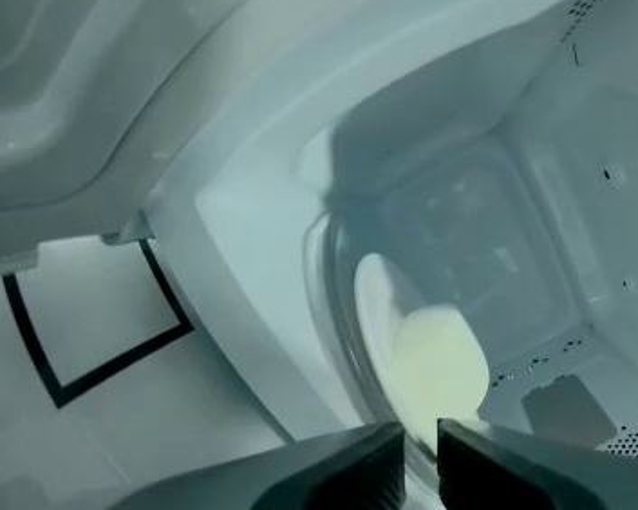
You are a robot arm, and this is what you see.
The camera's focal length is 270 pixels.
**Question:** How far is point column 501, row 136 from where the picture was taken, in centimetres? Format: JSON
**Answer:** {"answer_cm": 25.6}

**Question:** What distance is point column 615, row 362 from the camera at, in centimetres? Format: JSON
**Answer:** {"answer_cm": 15.1}

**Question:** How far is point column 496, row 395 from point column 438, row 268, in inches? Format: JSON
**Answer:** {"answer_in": 6.8}

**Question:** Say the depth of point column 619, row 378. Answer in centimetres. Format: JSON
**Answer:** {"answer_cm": 13.5}

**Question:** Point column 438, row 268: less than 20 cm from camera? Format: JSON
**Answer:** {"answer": false}

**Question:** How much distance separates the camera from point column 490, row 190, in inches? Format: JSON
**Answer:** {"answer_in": 10.7}

